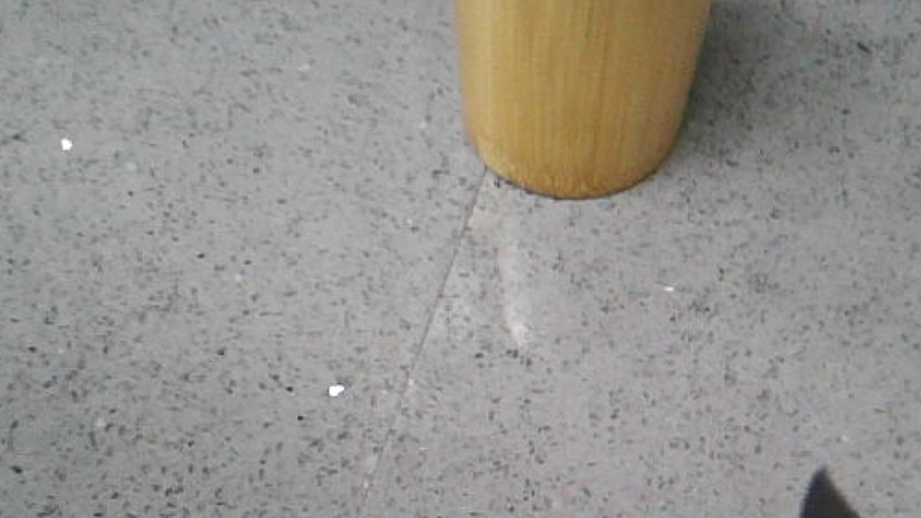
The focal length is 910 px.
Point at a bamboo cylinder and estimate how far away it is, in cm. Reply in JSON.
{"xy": [581, 2], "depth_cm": 24.2}
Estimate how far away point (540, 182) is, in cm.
31.3
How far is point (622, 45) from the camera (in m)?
0.256
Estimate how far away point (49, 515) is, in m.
0.266
